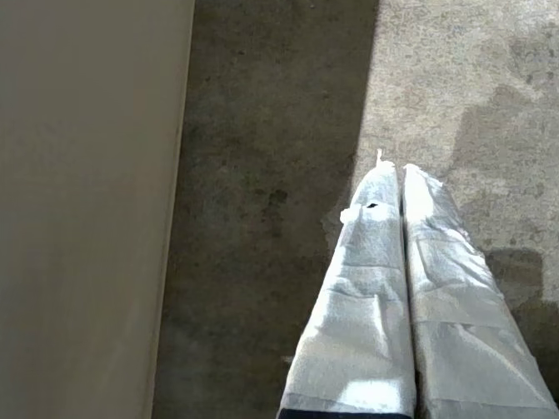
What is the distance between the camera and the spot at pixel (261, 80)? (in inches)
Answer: 20.9 inches
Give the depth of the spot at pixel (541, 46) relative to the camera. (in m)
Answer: 0.490 meters
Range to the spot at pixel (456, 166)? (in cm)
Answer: 51.9 centimeters
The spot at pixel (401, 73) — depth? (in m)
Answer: 0.512 meters
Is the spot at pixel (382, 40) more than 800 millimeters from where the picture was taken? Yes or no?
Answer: no
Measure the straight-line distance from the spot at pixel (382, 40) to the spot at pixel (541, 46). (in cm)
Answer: 15.3 centimeters
